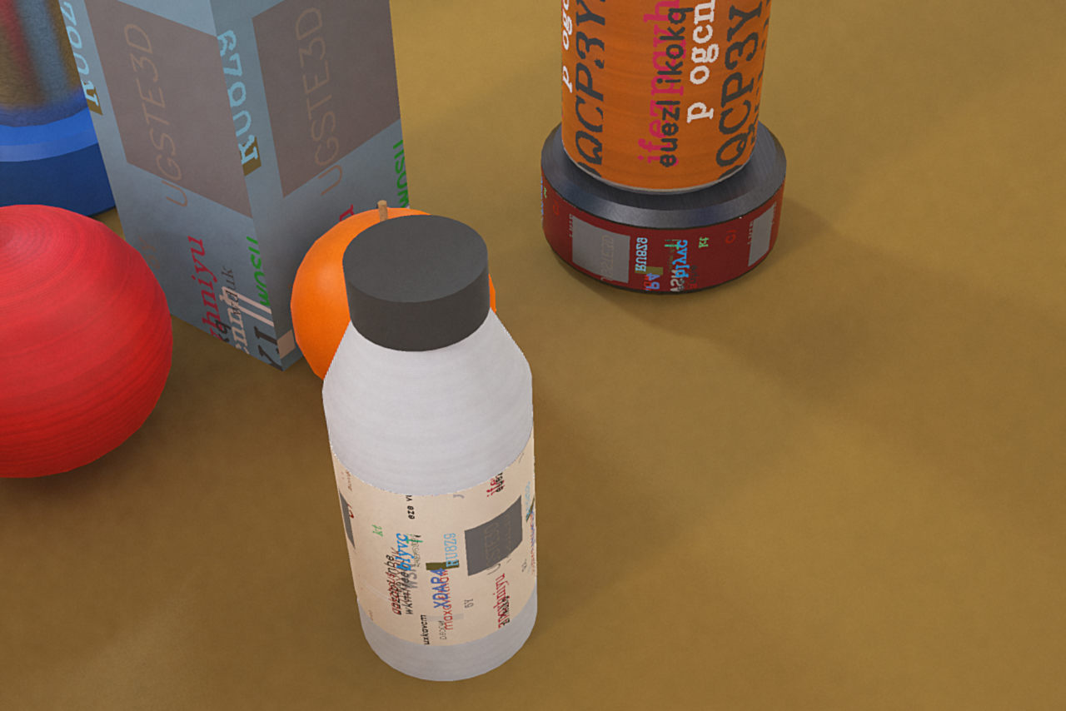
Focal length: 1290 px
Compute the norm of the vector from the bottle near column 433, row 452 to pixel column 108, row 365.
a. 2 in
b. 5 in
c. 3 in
b

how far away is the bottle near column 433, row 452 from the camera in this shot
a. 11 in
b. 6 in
a

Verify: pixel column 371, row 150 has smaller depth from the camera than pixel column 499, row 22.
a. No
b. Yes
b

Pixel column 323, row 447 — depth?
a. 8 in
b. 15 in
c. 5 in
b

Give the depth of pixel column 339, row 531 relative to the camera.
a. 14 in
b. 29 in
a

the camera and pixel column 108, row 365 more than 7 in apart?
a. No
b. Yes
b

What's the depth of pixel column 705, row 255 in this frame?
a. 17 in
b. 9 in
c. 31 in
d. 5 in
a

